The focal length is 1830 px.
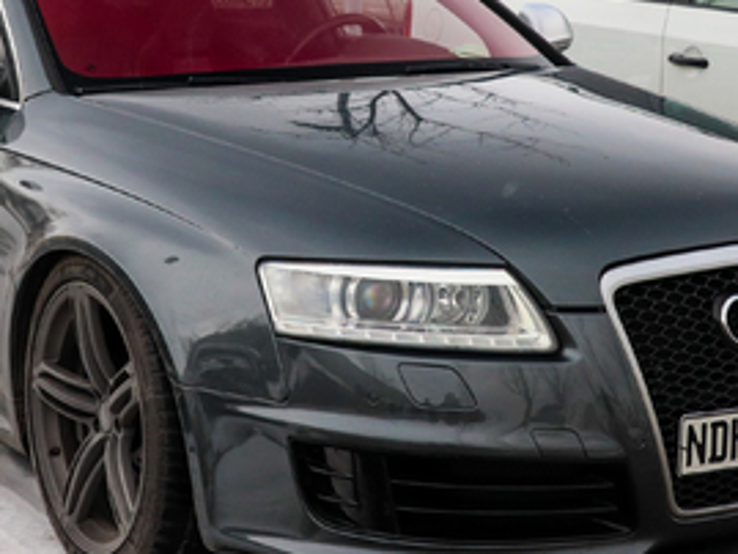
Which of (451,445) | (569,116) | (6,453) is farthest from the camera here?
(6,453)

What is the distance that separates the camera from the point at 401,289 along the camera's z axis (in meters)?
3.61

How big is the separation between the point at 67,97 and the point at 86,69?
0.14 m

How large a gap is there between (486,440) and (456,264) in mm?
347

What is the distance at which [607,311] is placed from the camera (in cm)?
360

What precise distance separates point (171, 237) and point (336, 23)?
1.29 meters

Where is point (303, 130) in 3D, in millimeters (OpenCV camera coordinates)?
(-150, -334, 4148)

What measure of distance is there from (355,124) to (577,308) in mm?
858

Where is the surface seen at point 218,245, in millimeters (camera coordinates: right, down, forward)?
(-310, -65, 3756)

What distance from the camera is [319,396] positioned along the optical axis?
3.61m

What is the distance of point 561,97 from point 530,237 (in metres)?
1.06

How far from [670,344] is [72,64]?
5.65 ft

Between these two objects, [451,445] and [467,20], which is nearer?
[451,445]

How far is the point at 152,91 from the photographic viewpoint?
4458 millimetres

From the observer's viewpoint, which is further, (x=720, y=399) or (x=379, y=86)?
(x=379, y=86)

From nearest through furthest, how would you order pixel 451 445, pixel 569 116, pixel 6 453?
pixel 451 445 < pixel 569 116 < pixel 6 453

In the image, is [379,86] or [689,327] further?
[379,86]

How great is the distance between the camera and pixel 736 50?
714 centimetres

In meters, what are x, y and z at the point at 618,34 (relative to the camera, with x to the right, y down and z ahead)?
(1.04, -1.01, 7.63)

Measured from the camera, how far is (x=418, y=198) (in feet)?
12.4

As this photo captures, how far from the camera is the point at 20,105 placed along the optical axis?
447 cm

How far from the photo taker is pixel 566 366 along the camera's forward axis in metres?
3.57

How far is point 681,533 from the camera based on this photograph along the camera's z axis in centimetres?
371
